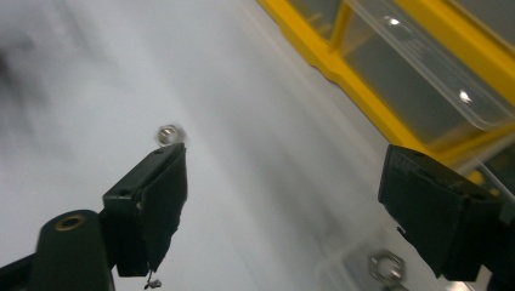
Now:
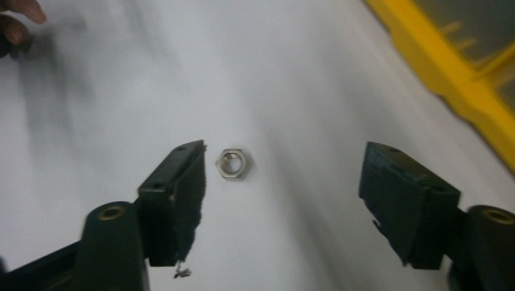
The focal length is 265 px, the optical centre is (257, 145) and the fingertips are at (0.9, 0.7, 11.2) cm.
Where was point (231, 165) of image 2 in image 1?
[168, 139]
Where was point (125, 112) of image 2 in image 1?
[78, 111]
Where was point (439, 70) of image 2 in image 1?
[309, 49]
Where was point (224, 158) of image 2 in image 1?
[161, 134]
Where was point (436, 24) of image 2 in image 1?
[305, 17]
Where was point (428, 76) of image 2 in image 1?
[306, 54]
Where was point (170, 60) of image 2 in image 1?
[112, 66]
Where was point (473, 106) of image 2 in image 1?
[331, 70]
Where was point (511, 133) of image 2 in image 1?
[355, 86]
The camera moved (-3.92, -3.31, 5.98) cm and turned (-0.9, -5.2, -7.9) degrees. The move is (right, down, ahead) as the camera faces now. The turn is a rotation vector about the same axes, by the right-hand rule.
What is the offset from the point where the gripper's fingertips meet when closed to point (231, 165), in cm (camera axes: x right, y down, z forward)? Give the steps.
In image 1: (168, 139)
Lens distortion: small
Corrected for the turn = (168, 139) rotated by (0.9, 5.2, 7.9) degrees = (196, 125)
Shift in y = 125 - 165 = -40 px
Pixels from centre = 125 - 145 = -20 px
Depth = (focal length * move down - pixels from centre * move ahead) / shift = (265 * (-3.31) - (-20) * 5.98) / (-40) = (-877.15 - (-119.6)) / (-40) = -757.55 / (-40) = 18.9 cm
Right of the camera = (x - centre x) * depth / focal length = (231 - 257) * 18.9 / 265 = -1.9 cm
Down from the camera = (y - centre y) * depth / focal length = (165 - 145) * 18.9 / 265 = 1.4 cm
Offset = (right, down, depth) - fingertips = (-1.9, 1.4, 18.9) - (0.9, 0.7, 11.2) = (-2.8, 0.7, 7.7) cm
Would the fingertips close on that exact spot? no
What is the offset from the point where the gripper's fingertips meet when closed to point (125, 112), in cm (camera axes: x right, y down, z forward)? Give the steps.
In image 1: (78, 111)
Lens distortion: small
Corrected for the turn = (78, 111) rotated by (0.9, 5.2, 7.9) degrees = (117, 87)
Shift in y = 87 - 112 = -25 px
Pixels from centre = 87 - 145 = -58 px
Depth = (focal length * move down - pixels from centre * move ahead) / shift = (265 * (-3.31) - (-58) * 5.98) / (-25) = (-877.15 - (-346.84)) / (-25) = -530.31 / (-25) = 21.2 cm
Right of the camera = (x - centre x) * depth / focal length = (125 - 257) * 21.2 / 265 = -10.6 cm
Down from the camera = (y - centre y) * depth / focal length = (112 - 145) * 21.2 / 265 = -2.6 cm
Offset = (right, down, depth) - fingertips = (-10.6, -2.6, 21.2) - (0.9, 0.7, 11.2) = (-11.5, -3.3, 10.0) cm
Would the fingertips close on that exact spot? no
